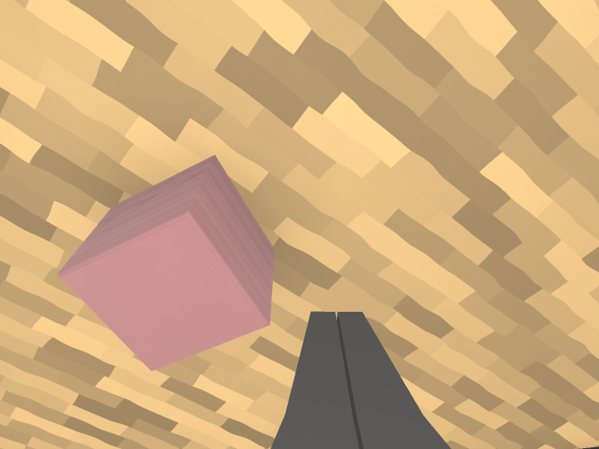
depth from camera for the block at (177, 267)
about 13.3cm
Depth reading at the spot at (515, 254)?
about 19.3cm
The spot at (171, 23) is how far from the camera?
about 14.4cm
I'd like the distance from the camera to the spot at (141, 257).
about 13.1cm
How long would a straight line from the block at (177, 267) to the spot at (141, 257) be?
about 1.1cm
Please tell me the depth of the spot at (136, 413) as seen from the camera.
about 24.4cm
